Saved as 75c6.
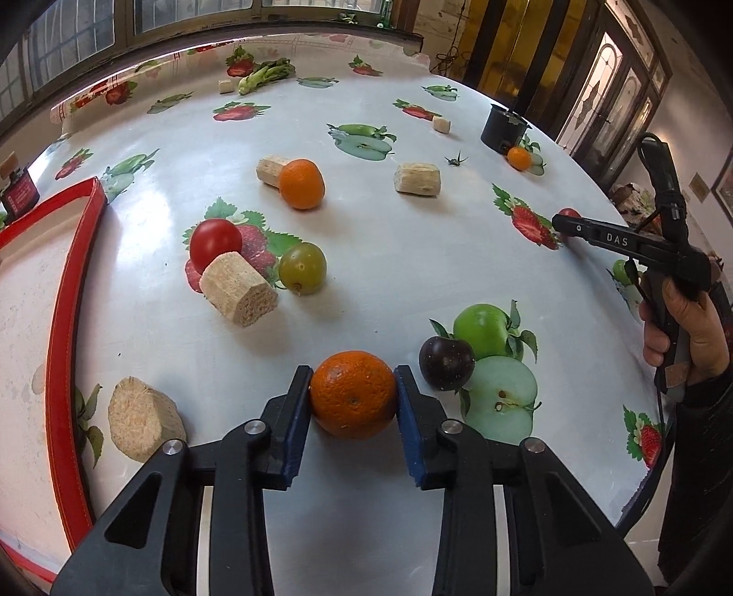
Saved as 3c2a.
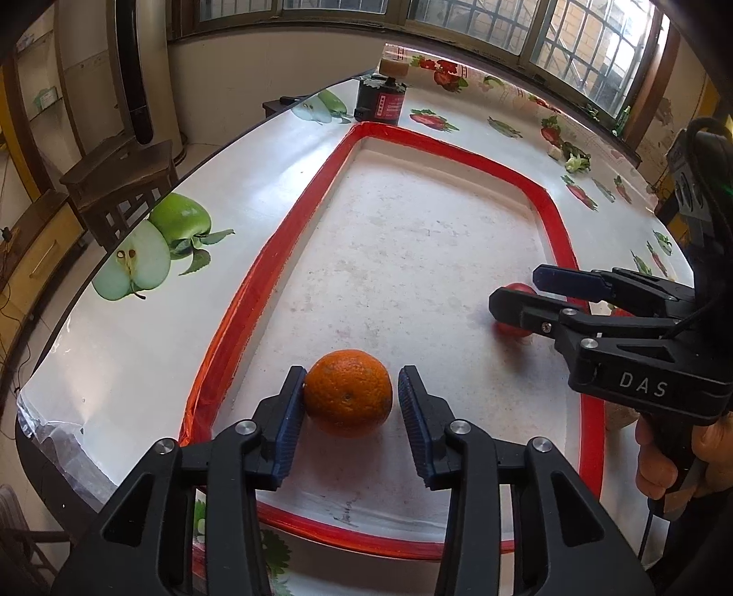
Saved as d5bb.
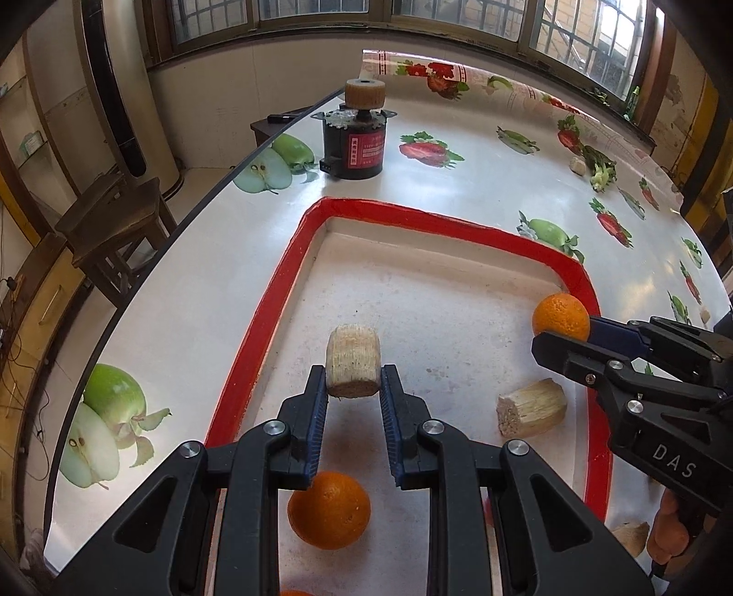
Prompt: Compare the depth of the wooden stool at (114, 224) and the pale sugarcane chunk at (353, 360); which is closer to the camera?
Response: The pale sugarcane chunk.

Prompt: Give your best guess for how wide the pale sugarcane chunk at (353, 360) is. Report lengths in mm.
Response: 23 millimeters.

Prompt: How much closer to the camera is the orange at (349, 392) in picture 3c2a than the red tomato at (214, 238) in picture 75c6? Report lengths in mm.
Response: 39 millimeters.

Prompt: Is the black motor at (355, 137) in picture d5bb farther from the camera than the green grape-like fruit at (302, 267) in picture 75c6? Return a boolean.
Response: True

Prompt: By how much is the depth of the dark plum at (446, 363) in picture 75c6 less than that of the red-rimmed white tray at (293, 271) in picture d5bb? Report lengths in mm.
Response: 38 millimeters.

